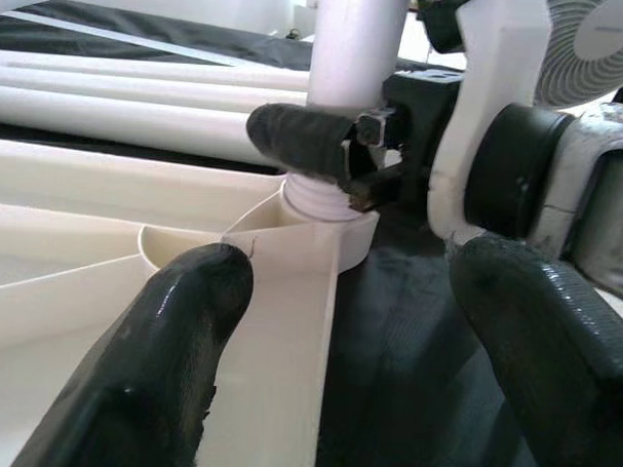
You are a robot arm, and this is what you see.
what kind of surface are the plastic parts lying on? a dark, smooth covering
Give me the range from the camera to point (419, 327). approximately 21.6cm
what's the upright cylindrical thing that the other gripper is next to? a plastic pipe
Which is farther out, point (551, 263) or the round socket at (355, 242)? the round socket at (355, 242)
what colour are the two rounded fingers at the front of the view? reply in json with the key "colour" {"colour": "black"}
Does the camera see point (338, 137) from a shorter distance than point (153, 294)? no
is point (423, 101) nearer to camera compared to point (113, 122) yes
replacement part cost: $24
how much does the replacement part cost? $24
